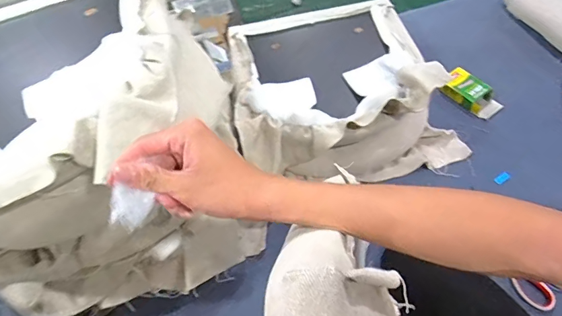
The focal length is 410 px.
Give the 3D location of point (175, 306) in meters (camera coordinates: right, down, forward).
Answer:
(-0.189, 0.271, 0.788)

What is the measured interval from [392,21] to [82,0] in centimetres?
71.2

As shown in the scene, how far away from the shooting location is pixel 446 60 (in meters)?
1.162

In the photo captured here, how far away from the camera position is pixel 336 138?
2.681ft

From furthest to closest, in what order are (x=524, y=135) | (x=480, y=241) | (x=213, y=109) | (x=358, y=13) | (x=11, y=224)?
(x=358, y=13) → (x=524, y=135) → (x=213, y=109) → (x=11, y=224) → (x=480, y=241)

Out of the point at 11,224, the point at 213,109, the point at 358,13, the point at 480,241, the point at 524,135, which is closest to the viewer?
the point at 480,241

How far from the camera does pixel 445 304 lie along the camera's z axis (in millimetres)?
576

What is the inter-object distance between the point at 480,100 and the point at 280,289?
89.2cm

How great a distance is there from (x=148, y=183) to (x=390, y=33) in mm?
821

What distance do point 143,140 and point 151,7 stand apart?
1.401ft

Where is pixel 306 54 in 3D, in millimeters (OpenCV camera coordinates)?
(69, -270, 1035)

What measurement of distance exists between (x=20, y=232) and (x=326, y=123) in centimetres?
52.8

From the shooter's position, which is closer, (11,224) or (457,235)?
(457,235)

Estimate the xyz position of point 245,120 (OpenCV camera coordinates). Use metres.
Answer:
(-0.072, -0.080, 0.862)

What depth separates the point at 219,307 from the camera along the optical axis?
802 millimetres

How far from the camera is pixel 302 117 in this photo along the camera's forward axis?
83.4cm

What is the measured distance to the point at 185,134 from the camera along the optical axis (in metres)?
0.355

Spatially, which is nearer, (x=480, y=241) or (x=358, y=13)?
(x=480, y=241)

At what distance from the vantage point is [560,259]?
30.3 centimetres

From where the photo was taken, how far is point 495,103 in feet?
3.191

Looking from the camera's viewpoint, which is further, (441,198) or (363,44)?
(363,44)

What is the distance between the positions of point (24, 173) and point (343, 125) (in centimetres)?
52.9

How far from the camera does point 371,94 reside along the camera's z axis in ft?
2.822
